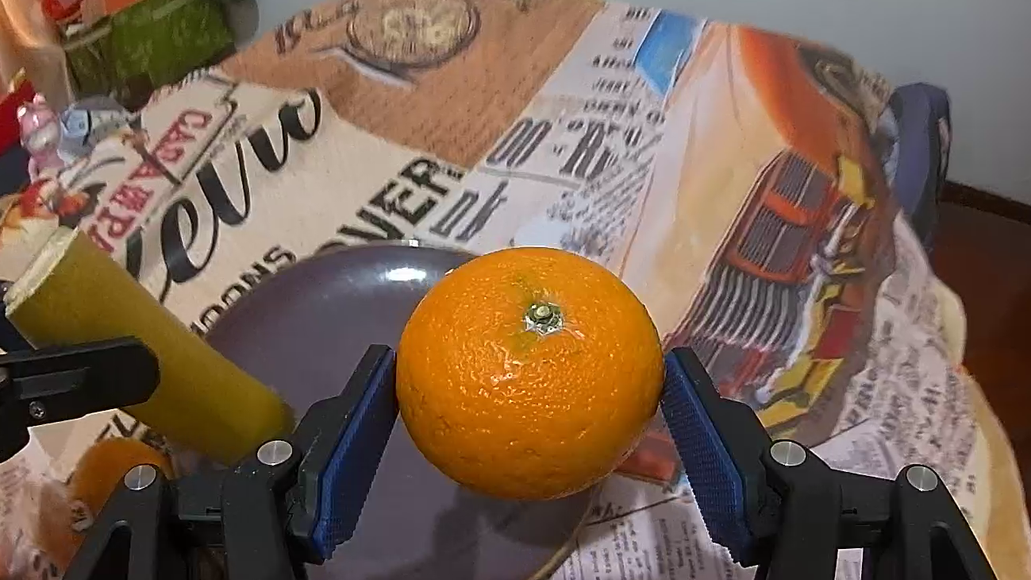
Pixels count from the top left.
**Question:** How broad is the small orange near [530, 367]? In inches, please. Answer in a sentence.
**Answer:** The real width of the small orange near [530, 367] is roughly 2.3 inches.

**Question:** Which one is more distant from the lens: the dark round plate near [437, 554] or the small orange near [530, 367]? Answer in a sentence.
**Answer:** Of the dark round plate near [437, 554] and the small orange near [530, 367], the camera is farther from the dark round plate.

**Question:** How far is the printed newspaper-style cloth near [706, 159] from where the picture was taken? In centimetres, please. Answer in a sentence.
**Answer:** The printed newspaper-style cloth near [706, 159] lies at roughly 31.1 centimetres from the camera.

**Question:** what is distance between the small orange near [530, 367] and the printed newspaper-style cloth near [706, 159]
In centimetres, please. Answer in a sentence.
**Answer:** Measured point to point, the small orange near [530, 367] and the printed newspaper-style cloth near [706, 159] are 25.9 centimetres apart.

